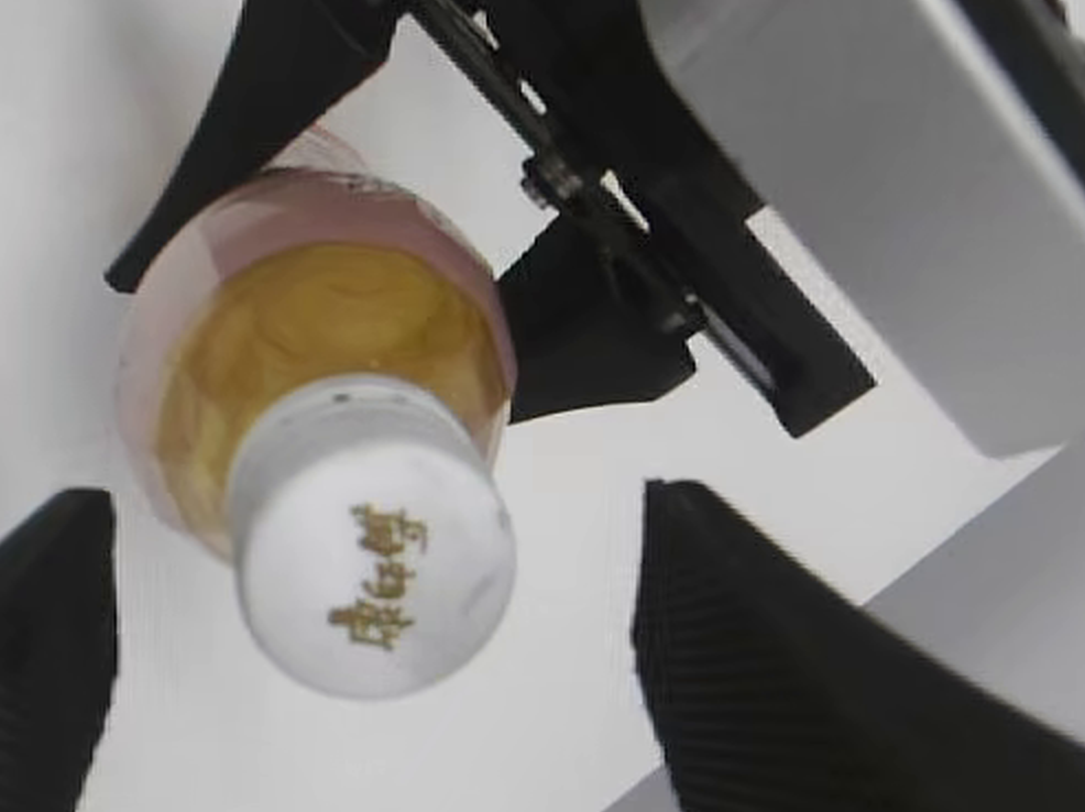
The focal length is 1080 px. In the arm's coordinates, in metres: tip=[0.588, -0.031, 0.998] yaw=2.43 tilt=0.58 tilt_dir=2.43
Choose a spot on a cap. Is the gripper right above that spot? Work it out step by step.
Cap: at (364, 509)
Going straight down, the gripper lands at: (386, 573)
Offset right in the picture: about -0.004 m
Offset up in the picture: about 0.010 m
Picture right, in the arm's axes = (cos(yaw), sin(yaw)) = (cos(2.43), sin(2.43)) = (-0.757, 0.653)
Picture up, in the arm's axes = (-sin(yaw), cos(yaw)) = (-0.653, -0.757)
Move = offset right * picture right + offset up * picture up = -0.004 * (-0.757, 0.653) + 0.010 * (-0.653, -0.757) = (-0.004, -0.010) m
Target = tip + move = (0.588, -0.031) + (-0.004, -0.010) = (0.584, -0.041) m
Distance to move = sqrt((-0.004)^2 + (-0.010)^2) = 0.011 m
Lined up (within 0.02 m)? 0.011 < 0.02, so yes
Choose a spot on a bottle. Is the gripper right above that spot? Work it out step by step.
Bottle: at (315, 381)
Going straight down, the gripper lands at: (386, 573)
Offset right in the picture: about 0.005 m (measured parallel to the ground, though from here the point appears left of the landing spot)
Offset up in the picture: about 0.013 m
Picture right, in the arm's axes = (cos(yaw), sin(yaw)) = (cos(2.43), sin(2.43)) = (-0.757, 0.653)
Picture up, in the arm's axes = (-sin(yaw), cos(yaw)) = (-0.653, -0.757)
Move = offset right * picture right + offset up * picture up = 0.005 * (-0.757, 0.653) + 0.013 * (-0.653, -0.757) = (-0.012, -0.007) m
Target = tip + move = (0.588, -0.031) + (-0.012, -0.007) = (0.576, -0.038) m
Distance to move = sqrt((-0.012)^2 + (-0.007)^2) = 0.014 m
Lined up (within 0.02 m)? 0.014 < 0.02, so yes
